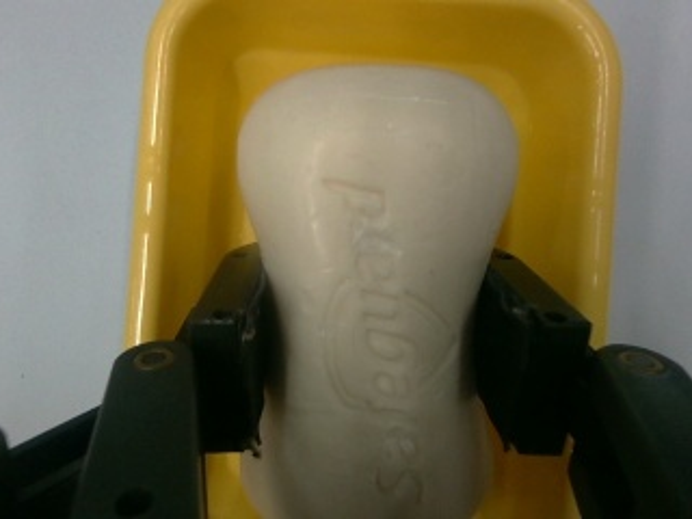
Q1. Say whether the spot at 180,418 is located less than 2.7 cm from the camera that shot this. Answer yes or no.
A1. No.

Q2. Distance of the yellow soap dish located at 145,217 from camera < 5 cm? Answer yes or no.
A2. No.

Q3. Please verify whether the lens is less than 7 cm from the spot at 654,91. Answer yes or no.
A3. No.

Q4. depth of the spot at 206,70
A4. Approx. 10.0 cm.

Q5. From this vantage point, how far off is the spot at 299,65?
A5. Approx. 10.7 cm.

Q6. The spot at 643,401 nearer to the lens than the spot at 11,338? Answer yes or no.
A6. Yes.

